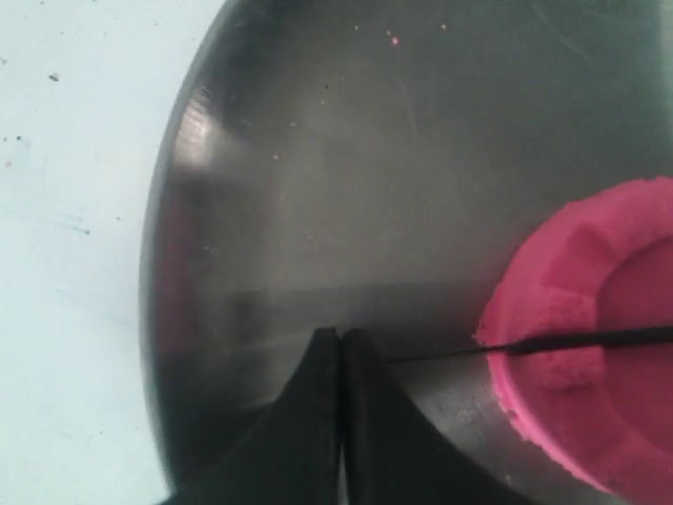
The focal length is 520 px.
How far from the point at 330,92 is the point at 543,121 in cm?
5.6

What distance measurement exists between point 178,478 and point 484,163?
4.25 inches

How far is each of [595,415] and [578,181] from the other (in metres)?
0.060

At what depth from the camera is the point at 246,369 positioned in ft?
0.423

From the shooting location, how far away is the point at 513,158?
0.440ft

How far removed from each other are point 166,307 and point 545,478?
0.100 metres

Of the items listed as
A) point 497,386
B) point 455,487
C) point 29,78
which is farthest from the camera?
point 29,78

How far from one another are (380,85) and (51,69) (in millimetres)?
97

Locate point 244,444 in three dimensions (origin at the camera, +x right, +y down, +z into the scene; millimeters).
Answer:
(-13, 30, 72)

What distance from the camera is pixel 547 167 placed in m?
0.133

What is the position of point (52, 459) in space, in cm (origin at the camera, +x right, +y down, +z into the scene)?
(-7.3, 5.9, 13.5)

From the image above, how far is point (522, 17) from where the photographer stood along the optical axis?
0.456ft

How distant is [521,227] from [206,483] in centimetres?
9.8

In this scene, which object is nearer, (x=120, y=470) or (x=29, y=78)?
(x=120, y=470)

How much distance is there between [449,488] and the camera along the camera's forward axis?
62mm

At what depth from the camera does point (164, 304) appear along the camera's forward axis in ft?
0.437

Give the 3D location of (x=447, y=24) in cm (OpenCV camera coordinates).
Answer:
(3.0, -5.5, 14.0)

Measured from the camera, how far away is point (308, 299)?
5.21 inches

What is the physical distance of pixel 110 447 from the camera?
5.28 inches

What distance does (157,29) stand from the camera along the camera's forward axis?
0.500 feet

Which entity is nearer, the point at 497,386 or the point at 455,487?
the point at 455,487

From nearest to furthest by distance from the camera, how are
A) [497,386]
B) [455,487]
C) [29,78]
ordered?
[455,487] → [497,386] → [29,78]
